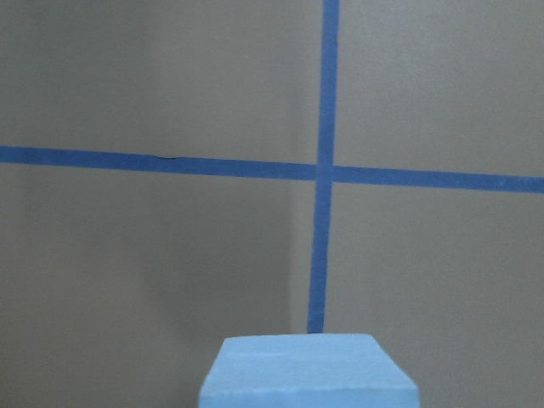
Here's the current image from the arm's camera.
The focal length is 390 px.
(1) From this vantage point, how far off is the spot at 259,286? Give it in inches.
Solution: 9.3 in
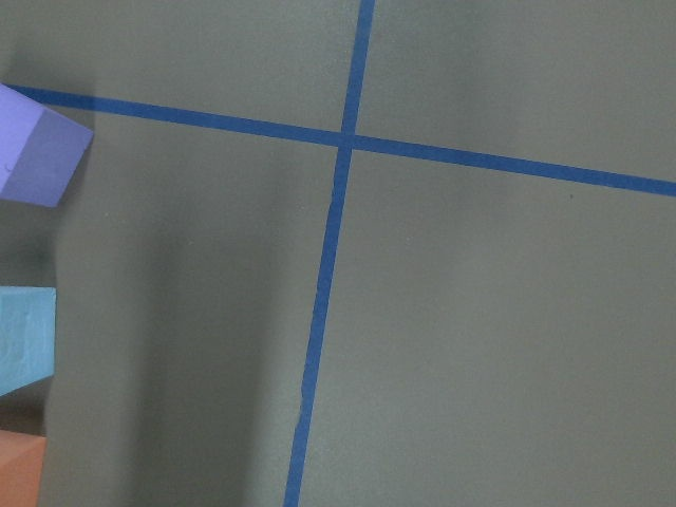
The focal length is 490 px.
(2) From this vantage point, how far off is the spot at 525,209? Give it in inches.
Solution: 13.8 in
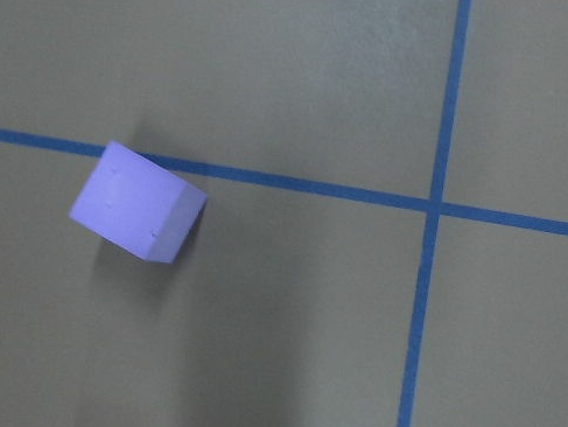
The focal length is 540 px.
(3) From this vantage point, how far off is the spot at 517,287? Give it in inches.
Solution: 15.9 in
